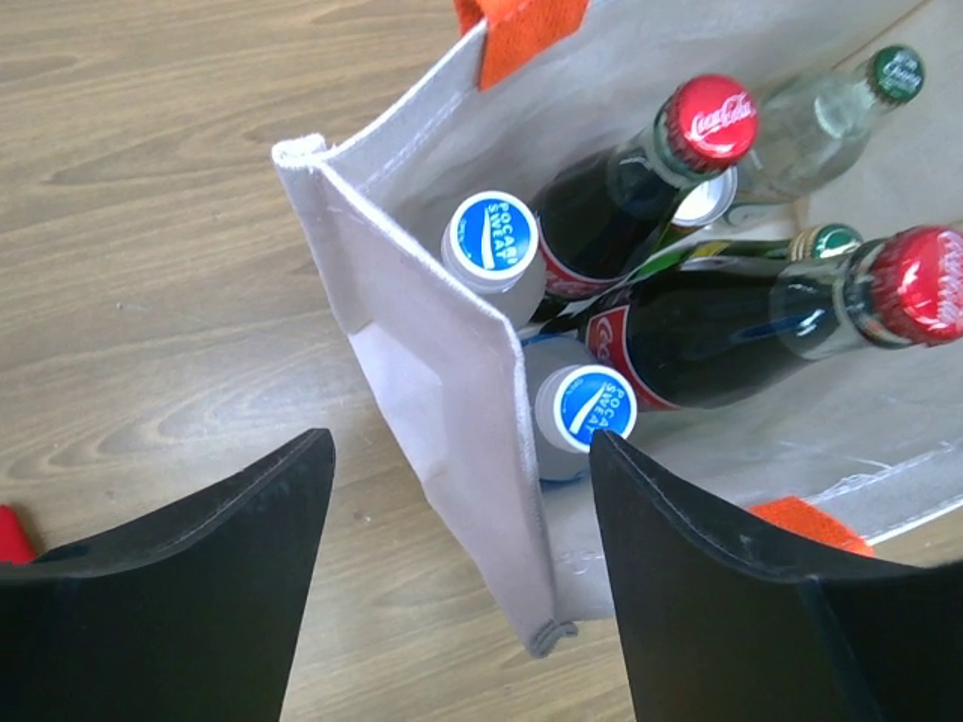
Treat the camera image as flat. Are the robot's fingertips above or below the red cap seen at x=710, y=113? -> The robot's fingertips appear below the red cap seen at x=710, y=113 in the camera image.
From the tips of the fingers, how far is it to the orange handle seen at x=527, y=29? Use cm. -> Measured from the fingertips, the orange handle seen at x=527, y=29 is 11.2 cm away.
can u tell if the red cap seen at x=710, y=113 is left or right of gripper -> From the hand's current position, the red cap seen at x=710, y=113 is to the right.
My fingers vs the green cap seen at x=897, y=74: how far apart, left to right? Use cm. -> Seen from the wrist camera, the green cap seen at x=897, y=74 is offset from the fingertips by 19.7 cm right.
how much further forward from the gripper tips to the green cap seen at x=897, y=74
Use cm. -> Measured along the approach axis, the fingertips are short of the green cap seen at x=897, y=74 by 19.5 cm.
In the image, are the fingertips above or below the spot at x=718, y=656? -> In the image, the fingertips are above the spot at x=718, y=656.
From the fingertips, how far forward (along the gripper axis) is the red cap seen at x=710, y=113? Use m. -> Only counting the approach direction, the red cap seen at x=710, y=113 is forward of the fingertip plane by 0.081 m.
